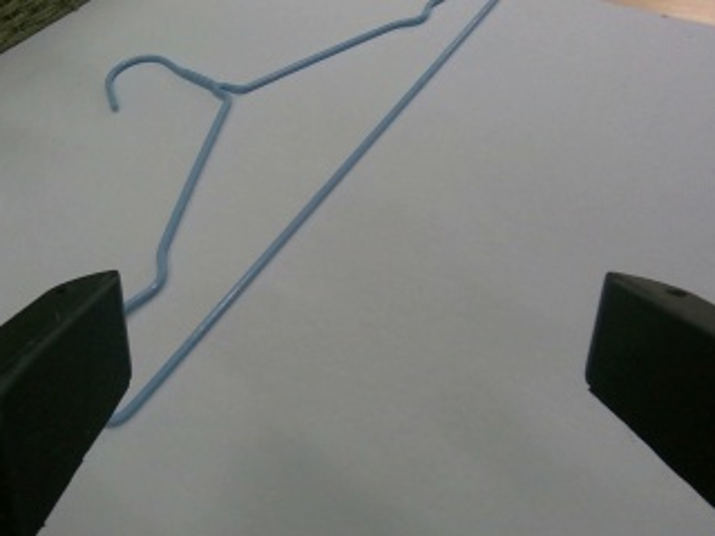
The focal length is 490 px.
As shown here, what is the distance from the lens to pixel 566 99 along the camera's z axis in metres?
0.311

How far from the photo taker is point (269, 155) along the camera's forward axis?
0.288m

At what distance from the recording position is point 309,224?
0.850 feet

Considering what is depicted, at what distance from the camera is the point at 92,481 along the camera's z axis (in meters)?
0.187

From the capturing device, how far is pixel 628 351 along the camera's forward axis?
9.0cm

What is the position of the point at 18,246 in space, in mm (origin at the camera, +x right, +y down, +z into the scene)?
(-187, -12, 251)

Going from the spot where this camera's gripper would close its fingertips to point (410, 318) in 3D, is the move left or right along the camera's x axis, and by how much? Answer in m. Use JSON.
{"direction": "right", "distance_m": 0.026}

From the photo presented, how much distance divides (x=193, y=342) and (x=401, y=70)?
22.7 cm

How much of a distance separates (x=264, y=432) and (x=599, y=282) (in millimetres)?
169

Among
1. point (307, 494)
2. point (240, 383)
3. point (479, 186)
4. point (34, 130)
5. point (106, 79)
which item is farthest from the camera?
point (106, 79)

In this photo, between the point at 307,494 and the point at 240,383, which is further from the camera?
the point at 240,383

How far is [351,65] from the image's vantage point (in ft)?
1.097

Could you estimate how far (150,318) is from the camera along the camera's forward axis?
0.228 m

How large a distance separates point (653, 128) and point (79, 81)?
37.6 cm

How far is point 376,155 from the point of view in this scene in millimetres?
287

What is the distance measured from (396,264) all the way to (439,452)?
90 millimetres

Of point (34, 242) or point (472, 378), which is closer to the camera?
point (472, 378)

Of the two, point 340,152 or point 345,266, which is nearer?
point 345,266

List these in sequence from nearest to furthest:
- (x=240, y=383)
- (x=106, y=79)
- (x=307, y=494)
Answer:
1. (x=307, y=494)
2. (x=240, y=383)
3. (x=106, y=79)

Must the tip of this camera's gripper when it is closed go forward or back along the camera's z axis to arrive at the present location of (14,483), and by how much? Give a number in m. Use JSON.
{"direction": "back", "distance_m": 0.056}

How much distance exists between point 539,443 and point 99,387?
175mm

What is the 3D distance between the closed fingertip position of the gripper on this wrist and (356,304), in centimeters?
12.1

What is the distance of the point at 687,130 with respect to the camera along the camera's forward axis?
0.965ft

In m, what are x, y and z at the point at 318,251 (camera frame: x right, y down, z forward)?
(-0.021, -0.009, 0.249)

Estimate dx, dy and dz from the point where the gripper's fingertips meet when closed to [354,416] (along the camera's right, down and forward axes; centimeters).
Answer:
(0.1, 5.6, 9.1)

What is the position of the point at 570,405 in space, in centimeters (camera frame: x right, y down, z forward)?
(8.7, 5.6, 20.8)
